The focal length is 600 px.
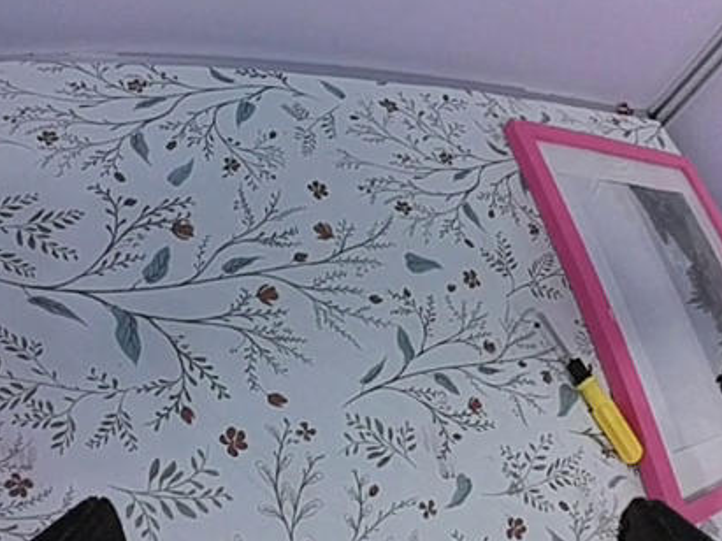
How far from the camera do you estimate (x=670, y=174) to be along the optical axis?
707mm

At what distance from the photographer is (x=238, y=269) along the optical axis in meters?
0.400

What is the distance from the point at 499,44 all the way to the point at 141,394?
524 millimetres

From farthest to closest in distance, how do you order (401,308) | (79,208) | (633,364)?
(633,364), (401,308), (79,208)

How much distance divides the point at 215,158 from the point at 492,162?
277mm

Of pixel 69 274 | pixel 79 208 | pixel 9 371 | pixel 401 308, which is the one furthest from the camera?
pixel 401 308

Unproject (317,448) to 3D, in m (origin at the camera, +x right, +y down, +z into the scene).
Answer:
(-0.027, 0.109, 0.355)

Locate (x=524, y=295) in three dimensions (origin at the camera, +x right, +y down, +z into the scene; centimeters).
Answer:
(13.8, 2.2, 49.4)

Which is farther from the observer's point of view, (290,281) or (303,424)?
(290,281)

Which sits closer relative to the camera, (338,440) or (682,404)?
(338,440)

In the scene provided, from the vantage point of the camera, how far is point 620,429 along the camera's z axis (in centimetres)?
43.8

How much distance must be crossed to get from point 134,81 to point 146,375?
253 mm

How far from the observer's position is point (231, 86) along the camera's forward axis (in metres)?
0.492

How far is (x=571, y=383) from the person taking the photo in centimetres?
46.1

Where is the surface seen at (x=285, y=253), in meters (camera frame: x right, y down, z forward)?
(-0.054, -0.012, 0.423)

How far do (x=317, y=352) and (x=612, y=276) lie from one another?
31.5 centimetres

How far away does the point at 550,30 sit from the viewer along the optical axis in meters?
0.627

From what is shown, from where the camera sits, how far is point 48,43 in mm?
440

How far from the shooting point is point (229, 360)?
1.192 feet

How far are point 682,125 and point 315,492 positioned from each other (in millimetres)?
804

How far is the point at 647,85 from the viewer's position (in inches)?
31.08

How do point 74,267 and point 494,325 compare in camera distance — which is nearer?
point 74,267

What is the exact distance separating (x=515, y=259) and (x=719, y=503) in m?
0.295
